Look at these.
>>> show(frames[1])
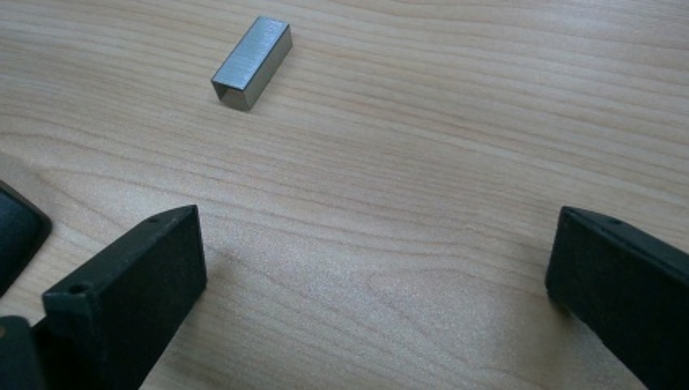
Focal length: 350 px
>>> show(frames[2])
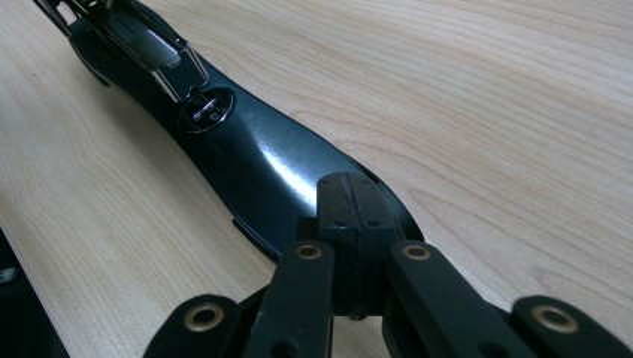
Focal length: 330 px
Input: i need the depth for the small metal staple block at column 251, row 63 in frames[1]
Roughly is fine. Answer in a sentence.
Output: It's about 119 mm away.
